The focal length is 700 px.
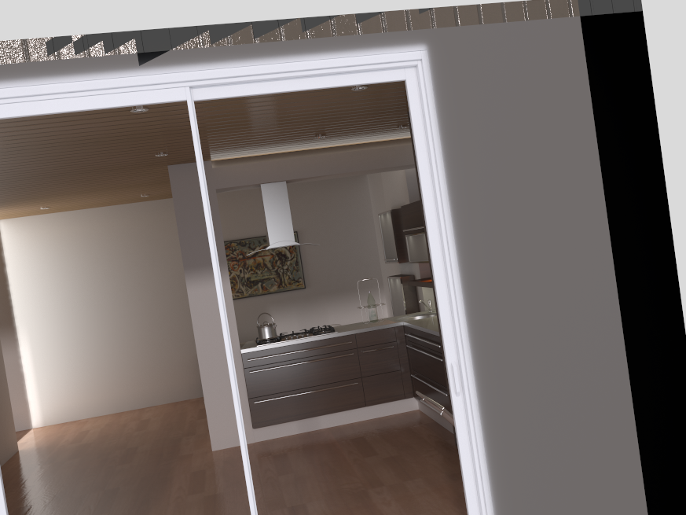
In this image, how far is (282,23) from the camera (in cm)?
327

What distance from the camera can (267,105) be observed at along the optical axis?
4.60 meters

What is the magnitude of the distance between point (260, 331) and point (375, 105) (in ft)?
8.59

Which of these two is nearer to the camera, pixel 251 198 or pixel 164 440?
pixel 164 440

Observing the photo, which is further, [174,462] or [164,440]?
[164,440]

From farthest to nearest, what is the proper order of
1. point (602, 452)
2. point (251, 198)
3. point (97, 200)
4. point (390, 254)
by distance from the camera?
point (251, 198) → point (97, 200) → point (390, 254) → point (602, 452)

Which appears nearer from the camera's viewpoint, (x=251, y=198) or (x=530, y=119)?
(x=530, y=119)

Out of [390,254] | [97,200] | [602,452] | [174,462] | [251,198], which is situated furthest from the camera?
[251,198]

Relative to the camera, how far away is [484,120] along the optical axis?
3.44m

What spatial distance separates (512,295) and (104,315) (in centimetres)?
703

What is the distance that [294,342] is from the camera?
664 centimetres

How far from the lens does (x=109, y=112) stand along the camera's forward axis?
13.7 ft

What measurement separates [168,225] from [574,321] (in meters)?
6.88

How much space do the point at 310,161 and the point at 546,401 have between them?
392 cm

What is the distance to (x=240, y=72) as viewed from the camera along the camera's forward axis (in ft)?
10.6

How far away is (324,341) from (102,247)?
4027 mm

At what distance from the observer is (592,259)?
353 centimetres

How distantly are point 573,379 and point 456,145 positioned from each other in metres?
1.33

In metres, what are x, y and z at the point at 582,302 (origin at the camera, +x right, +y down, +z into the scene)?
(1.22, 0.23, 3.52)

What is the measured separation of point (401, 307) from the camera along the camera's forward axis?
7.80 meters

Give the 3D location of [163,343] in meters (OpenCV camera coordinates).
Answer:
(-2.38, 1.15, 9.35)

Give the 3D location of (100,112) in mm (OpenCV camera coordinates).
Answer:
(-1413, -849, 4136)

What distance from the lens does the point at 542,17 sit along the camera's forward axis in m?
3.50
